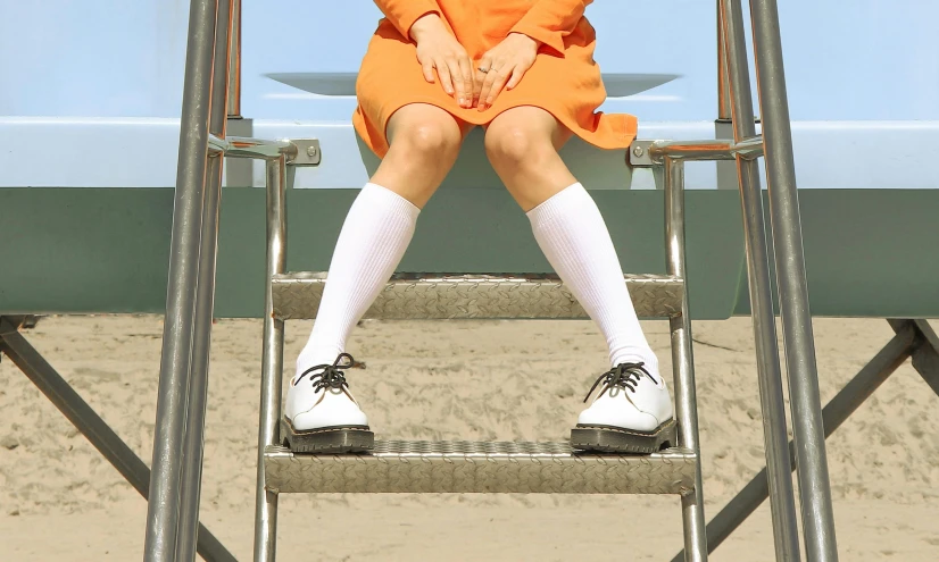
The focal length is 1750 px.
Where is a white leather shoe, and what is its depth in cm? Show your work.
Location: (626, 413)
Endpoints: (571, 438), (667, 395)
Span in pixels = √((667 - 571)² + (438 - 395)²) = 105 px
True span ≈ 16.4 cm
Distance from the camera = focal length × true span / span in pixels = 1750 × 16.4 / 105 = 273.3 cm
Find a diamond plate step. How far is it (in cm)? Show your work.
Location: (479, 471)
Endpoints: (264, 464), (694, 471)
Span in pixels = √((694 - 264)² + (471 - 464)²) = 430 px
True span ≈ 65.6 cm
Distance from the camera = focal length × true span / span in pixels = 1750 × 65.6 / 430 = 267.0 cm
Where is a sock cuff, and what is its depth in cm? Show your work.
Location: (559, 203)
Endpoints: (530, 218), (586, 190)
Span in pixels = √((586 - 530)² + (218 - 190)²) = 63 px
True span ≈ 10.2 cm
Distance from the camera = focal length × true span / span in pixels = 1750 × 10.2 / 63 = 283.3 cm
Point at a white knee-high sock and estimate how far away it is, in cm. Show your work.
Location: (358, 269)
Endpoints: (301, 371), (395, 194)
Span in pixels = √((395 - 301)² + (371 - 194)²) = 200 px
True span ≈ 32.6 cm
Distance from the camera = focal length × true span / span in pixels = 1750 × 32.6 / 200 = 285.2 cm
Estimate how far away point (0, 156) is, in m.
3.047
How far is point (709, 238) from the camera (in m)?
3.406
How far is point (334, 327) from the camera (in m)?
2.807
